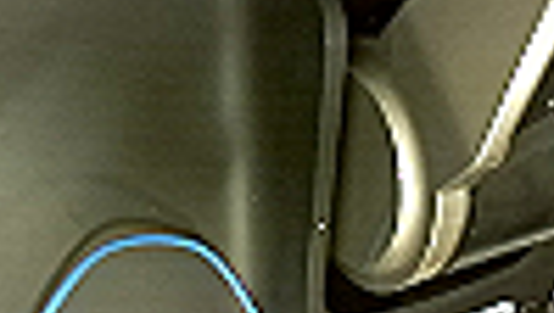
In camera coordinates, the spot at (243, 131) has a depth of 9.7 inches.
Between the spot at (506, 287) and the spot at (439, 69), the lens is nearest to the spot at (439, 69).
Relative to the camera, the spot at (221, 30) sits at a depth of 9.3 inches.
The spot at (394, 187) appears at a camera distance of 8.1 inches.
